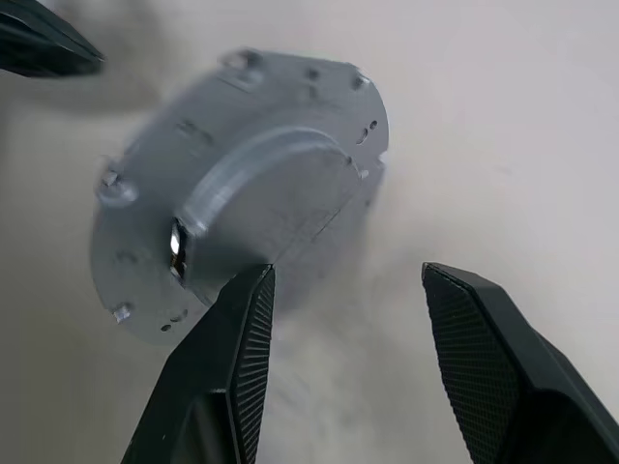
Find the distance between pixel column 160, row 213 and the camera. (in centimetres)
Pixel column 160, row 213 sits about 8.5 cm away.
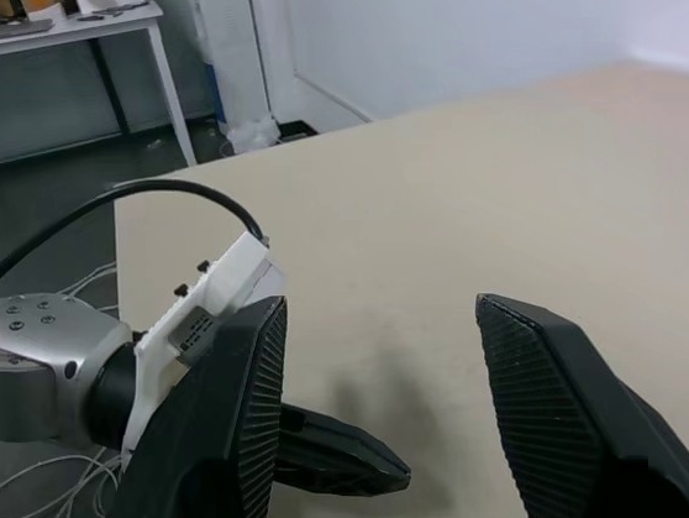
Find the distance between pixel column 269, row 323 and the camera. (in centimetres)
Pixel column 269, row 323 sits about 8.4 cm away.
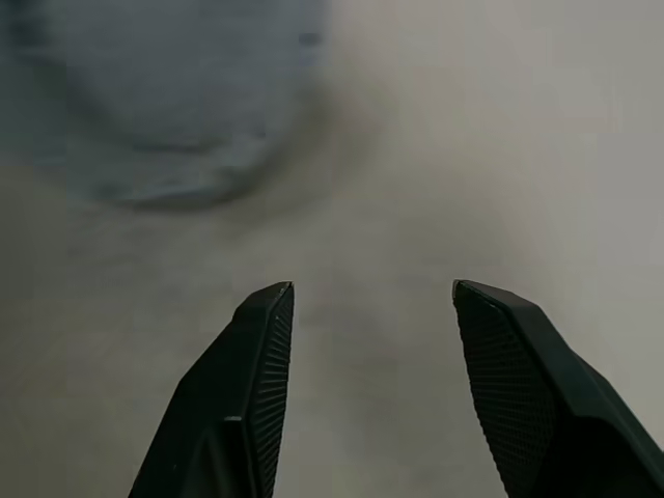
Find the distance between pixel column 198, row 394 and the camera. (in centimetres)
Pixel column 198, row 394 sits about 6.1 cm away.
